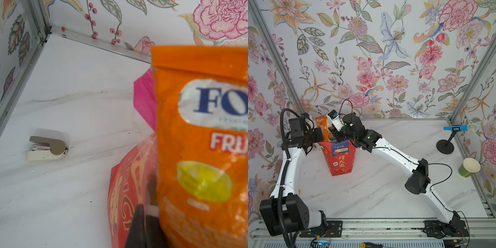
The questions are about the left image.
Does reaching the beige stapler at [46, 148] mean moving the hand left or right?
Left for the beige stapler at [46, 148].
